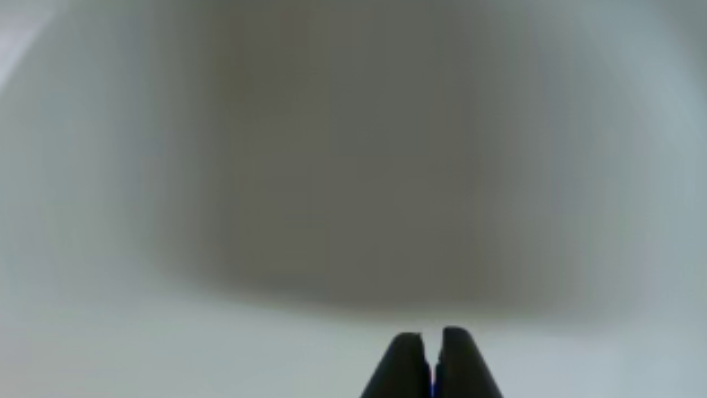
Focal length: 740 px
- depth of point 116,335: 6.4 inches.
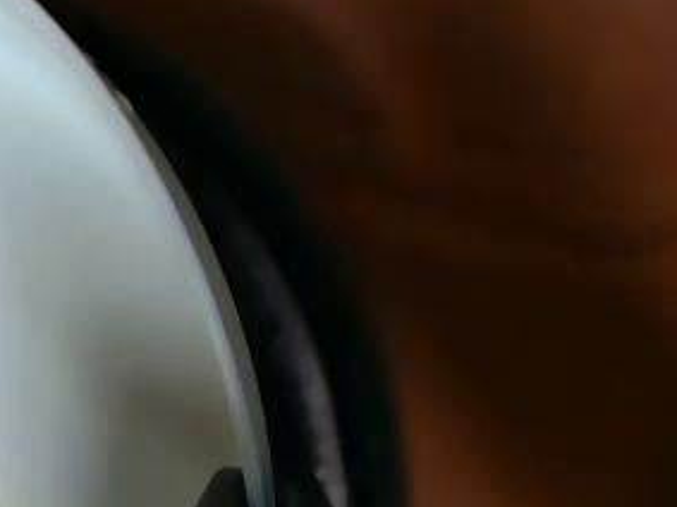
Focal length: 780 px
- depth of point 580,402: 10.8 inches.
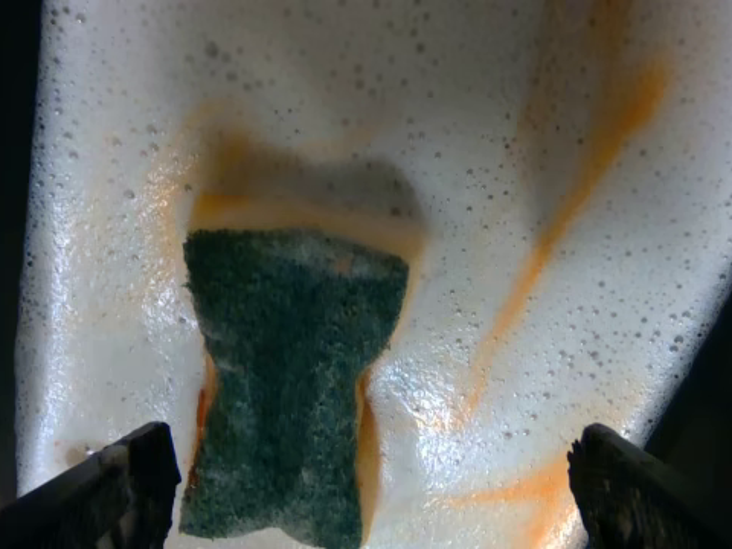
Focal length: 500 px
- depth of point 221,234: 4.2 inches.
